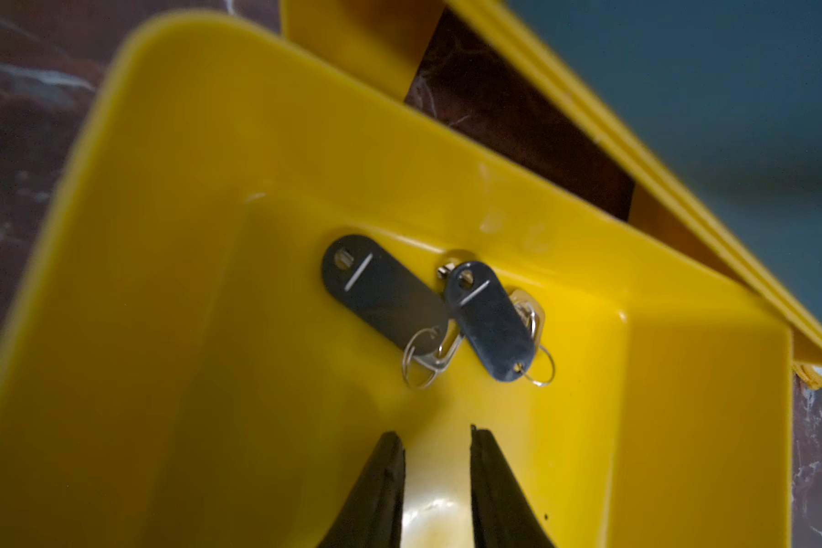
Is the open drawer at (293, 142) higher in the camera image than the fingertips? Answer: yes
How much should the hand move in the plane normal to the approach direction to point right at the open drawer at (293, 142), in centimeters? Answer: left 3.4 cm, then up 8.1 cm
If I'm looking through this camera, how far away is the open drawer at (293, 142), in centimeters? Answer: ~7.3 cm
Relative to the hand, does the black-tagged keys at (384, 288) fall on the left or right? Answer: left
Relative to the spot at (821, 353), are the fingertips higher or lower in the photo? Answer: lower
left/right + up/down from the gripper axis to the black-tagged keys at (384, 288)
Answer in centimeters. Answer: left 1.8 cm, then up 3.6 cm
